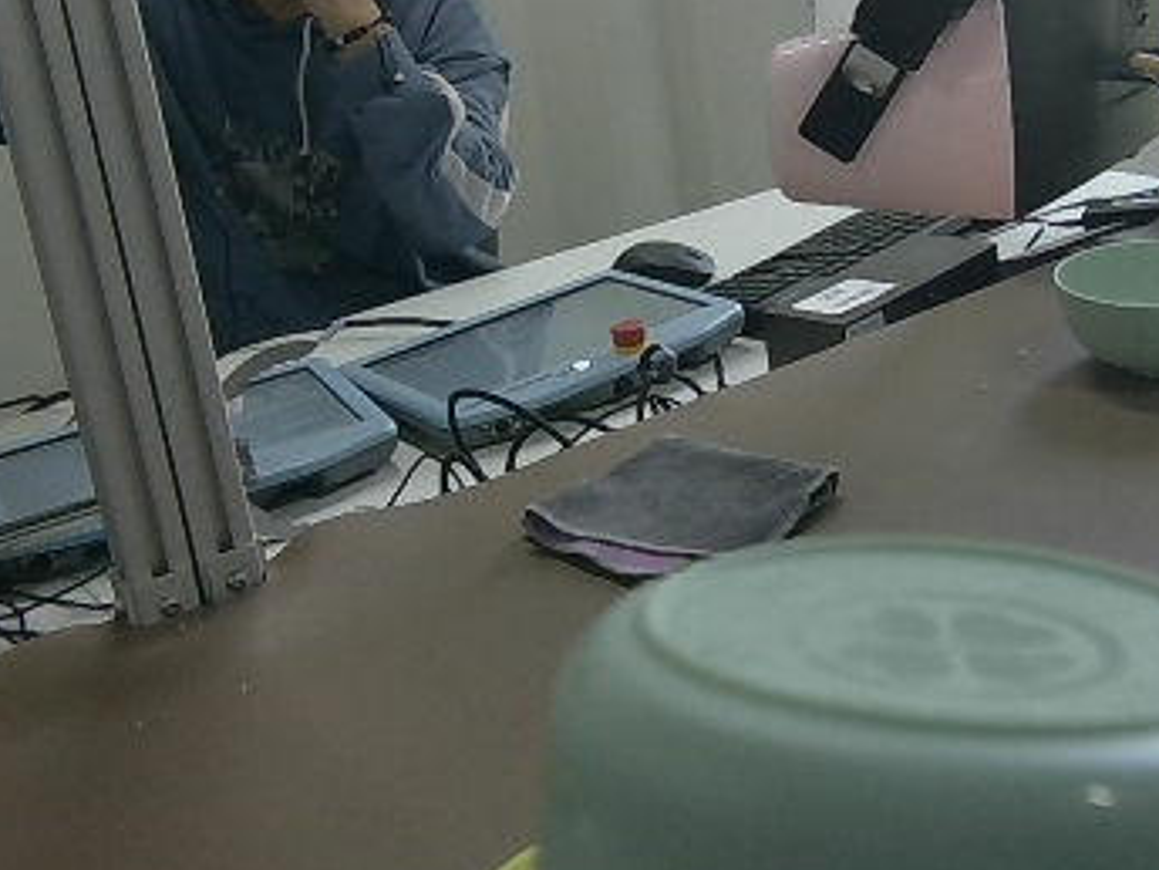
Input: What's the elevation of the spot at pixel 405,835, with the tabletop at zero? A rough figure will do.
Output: 0 inches
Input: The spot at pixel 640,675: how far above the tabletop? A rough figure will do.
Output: 9 inches
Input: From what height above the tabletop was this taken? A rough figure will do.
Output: 14 inches
